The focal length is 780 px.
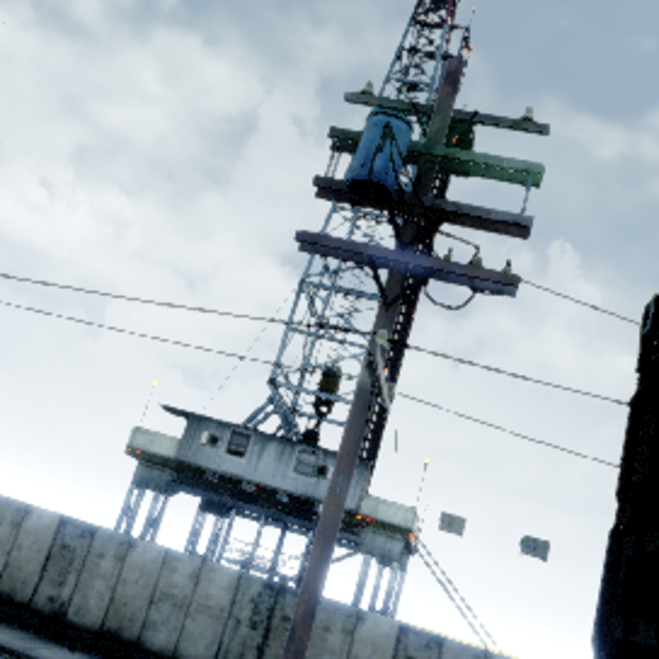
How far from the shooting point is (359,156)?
7.89 meters

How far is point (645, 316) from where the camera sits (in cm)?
419

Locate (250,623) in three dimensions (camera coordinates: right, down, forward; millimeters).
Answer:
(-2316, 8579, 22921)

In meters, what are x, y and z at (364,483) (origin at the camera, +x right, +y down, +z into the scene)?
(1.23, 5.43, 27.77)

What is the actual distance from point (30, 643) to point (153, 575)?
12.5 feet

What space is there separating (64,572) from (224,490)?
32.5 feet

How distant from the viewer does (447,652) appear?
22.1m

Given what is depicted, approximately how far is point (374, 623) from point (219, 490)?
13.3 metres

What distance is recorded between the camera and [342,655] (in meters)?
22.4

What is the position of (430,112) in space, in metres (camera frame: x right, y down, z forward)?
(1.14, -2.47, 8.75)

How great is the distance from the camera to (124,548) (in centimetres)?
2404

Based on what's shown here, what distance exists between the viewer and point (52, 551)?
79.6ft

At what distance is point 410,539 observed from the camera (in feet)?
92.1

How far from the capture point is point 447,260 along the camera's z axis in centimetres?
788

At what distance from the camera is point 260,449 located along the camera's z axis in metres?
28.2
